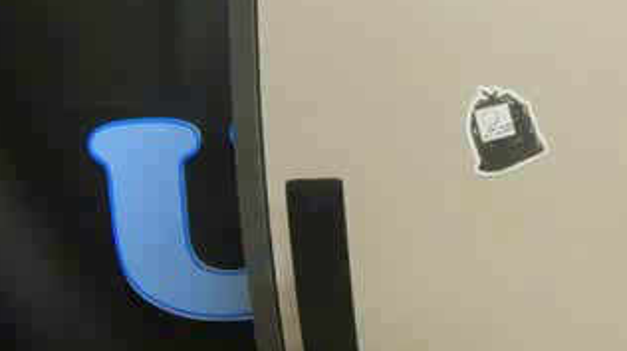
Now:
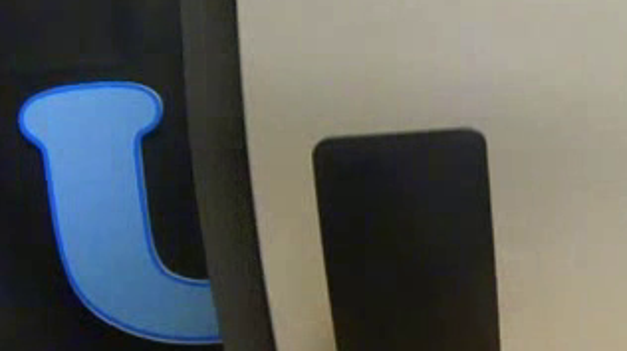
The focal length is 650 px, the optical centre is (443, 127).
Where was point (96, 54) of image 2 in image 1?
[151, 95]
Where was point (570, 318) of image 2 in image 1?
[401, 266]
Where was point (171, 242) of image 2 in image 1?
[209, 242]
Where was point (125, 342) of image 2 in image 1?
[168, 319]
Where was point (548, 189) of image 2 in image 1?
[390, 206]
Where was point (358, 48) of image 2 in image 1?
[308, 144]
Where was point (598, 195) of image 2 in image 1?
[413, 210]
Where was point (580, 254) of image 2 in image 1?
[405, 236]
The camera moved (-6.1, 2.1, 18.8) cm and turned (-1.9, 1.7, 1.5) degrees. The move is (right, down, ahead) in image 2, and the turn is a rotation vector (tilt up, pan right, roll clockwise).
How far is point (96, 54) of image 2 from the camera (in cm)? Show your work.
Same point in image 1: (151, 95)
Lens distortion: too large to triangulate
Depth by eye ≈ 54.4 cm
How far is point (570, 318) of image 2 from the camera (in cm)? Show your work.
Same point in image 1: (401, 266)
Lens distortion: too large to triangulate
Depth by eye ≈ 14.9 cm
